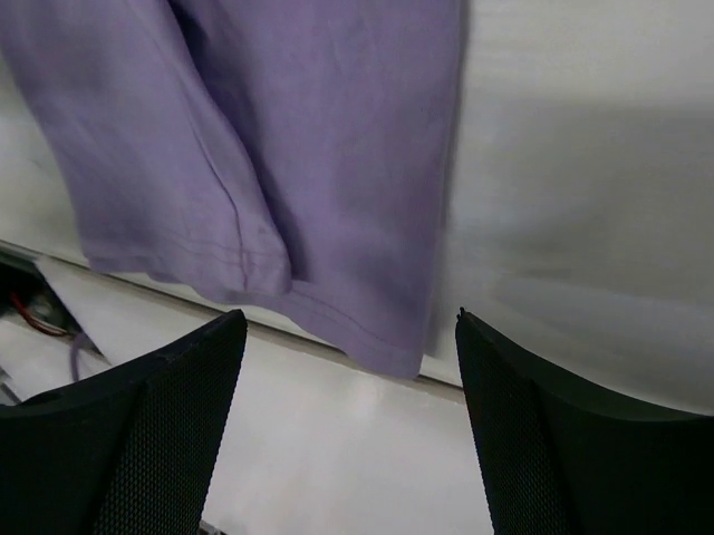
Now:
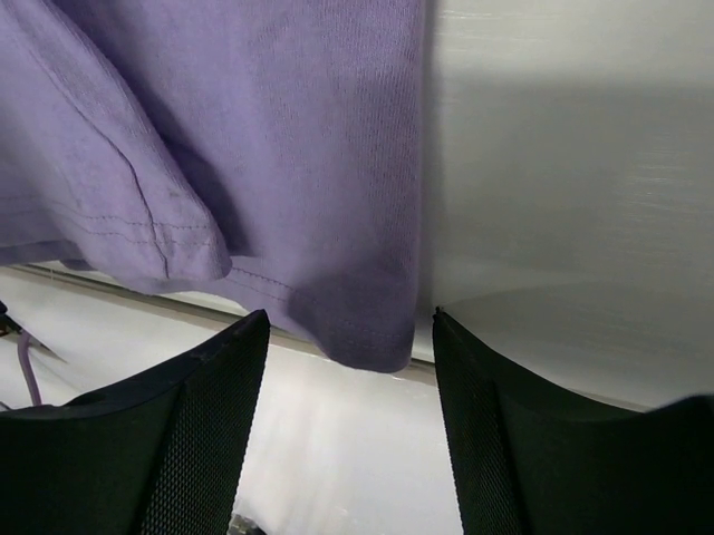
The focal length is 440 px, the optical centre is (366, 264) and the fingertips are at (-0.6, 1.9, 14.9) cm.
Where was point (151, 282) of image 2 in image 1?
[226, 294]
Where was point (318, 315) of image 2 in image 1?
[352, 330]
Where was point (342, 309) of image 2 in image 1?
[370, 325]
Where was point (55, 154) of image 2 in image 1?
[179, 196]
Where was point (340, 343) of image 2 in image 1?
[366, 354]
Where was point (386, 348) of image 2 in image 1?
[403, 359]
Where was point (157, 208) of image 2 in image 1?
[248, 240]
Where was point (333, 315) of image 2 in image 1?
[362, 331]
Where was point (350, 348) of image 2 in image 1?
[373, 358]
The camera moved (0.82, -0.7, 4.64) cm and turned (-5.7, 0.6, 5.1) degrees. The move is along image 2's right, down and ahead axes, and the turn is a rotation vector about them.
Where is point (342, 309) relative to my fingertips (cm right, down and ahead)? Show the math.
In image 1: (370, 325)
Lens distortion: small
Corrected for the turn = (370, 325) rotated by (5.7, -0.6, -5.1) degrees = (369, 281)
Shift in y = 281 - 309 = -28 px
Pixels from centre = 281 - 264 = 17 px
Depth = (focal length · move down - pixels from centre · move ahead) / shift = (440 · (-0.7) - 17 · 4.64) / (-28) = (-308 - 78.88) / (-28) = -386.88 / (-28) = 13.8 cm
Right of the camera = (x - centre x) · depth / focal length = (342 - 366) · 13.8 / 440 = -0.8 cm
Down from the camera = (y - centre y) · depth / focal length = (309 - 264) · 13.8 / 440 = 1.4 cm
From the fingertips = (right, down, depth) - fingertips = (-0.8, 1.4, 13.8) - (-0.6, 1.9, 14.9) = (-0.2, -0.5, -1.1) cm
Between the fingers? maybe
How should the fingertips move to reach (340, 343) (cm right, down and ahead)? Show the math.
In image 1: (366, 354)
Lens distortion: small
Corrected for the turn = (366, 354) rotated by (5.7, -0.6, -5.1) degrees = (367, 309)
Shift in y = 309 - 343 = -34 px
Pixels from centre = 309 - 264 = 45 px
Depth = (focal length · move down - pixels from centre · move ahead) / shift = (440 · (-0.7) - 45 · 4.64) / (-34) = (-308 - 208.8) / (-34) = -516.8 / (-34) = 15.2 cm
Right of the camera = (x - centre x) · depth / focal length = (340 - 366) · 15.2 / 440 = -0.9 cm
Down from the camera = (y - centre y) · depth / focal length = (343 - 264) · 15.2 / 440 = 2.7 cm
From the fingertips = (right, down, depth) - fingertips = (-0.9, 2.7, 15.2) - (-0.6, 1.9, 14.9) = (-0.3, 0.8, 0.3) cm
Between the fingers? yes
